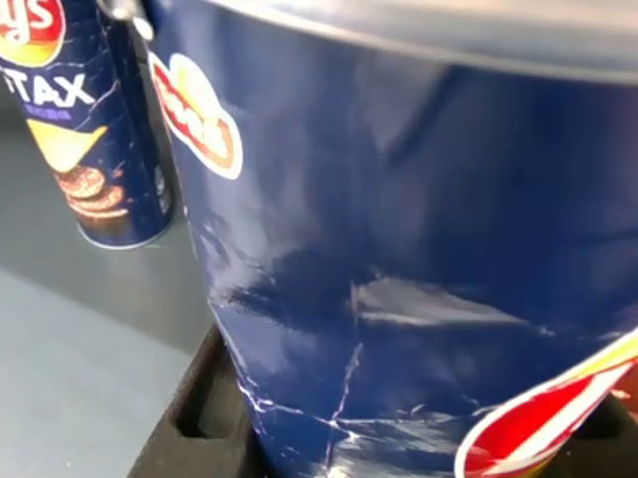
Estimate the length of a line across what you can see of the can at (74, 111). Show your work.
Actual size: about 6.6 cm
Edges: (33, 133), (140, 78)
Size in pixels = sqrt((140 - 33)^2 + (133 - 78)^2) = 120 px
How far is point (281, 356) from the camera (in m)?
0.065
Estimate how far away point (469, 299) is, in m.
0.051
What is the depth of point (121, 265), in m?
0.354
